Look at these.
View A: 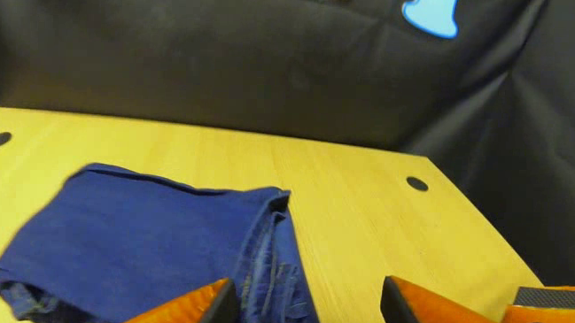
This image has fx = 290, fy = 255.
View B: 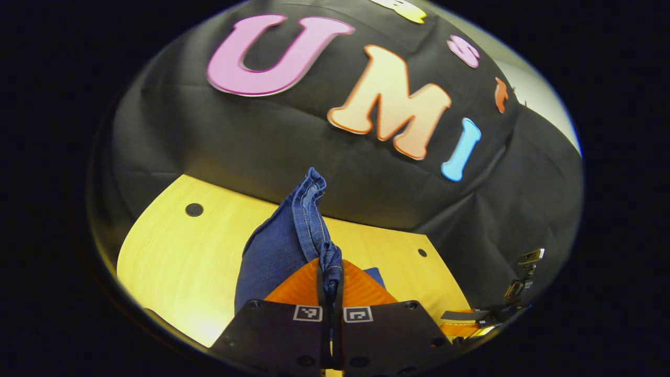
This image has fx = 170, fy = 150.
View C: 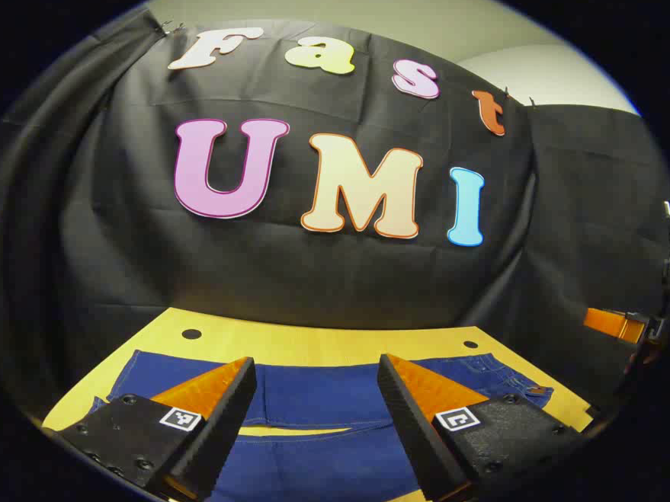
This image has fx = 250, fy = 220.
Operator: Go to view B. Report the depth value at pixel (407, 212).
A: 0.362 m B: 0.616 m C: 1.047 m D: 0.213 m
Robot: B: 0.616 m
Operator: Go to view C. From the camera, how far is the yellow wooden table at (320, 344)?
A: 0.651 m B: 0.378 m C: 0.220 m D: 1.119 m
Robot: A: 0.651 m
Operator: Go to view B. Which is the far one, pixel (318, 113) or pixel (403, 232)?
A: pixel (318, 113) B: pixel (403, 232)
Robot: B: pixel (403, 232)
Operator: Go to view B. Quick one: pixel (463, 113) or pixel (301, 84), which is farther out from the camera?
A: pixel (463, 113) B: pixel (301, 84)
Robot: A: pixel (463, 113)
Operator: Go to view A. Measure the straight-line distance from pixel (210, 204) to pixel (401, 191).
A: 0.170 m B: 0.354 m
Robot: B: 0.354 m
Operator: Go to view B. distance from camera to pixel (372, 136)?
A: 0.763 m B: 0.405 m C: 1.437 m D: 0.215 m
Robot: B: 0.405 m
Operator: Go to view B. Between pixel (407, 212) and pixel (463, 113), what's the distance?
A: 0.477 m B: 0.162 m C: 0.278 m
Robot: A: 0.477 m
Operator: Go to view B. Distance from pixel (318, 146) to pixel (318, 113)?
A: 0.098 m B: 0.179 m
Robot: A: 0.098 m
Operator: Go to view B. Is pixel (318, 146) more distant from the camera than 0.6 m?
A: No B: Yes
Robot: A: No
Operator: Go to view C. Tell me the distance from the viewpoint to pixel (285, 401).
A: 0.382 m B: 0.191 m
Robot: A: 0.382 m
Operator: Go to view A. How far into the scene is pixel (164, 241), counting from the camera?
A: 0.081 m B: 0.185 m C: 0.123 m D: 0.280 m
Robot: D: 0.280 m
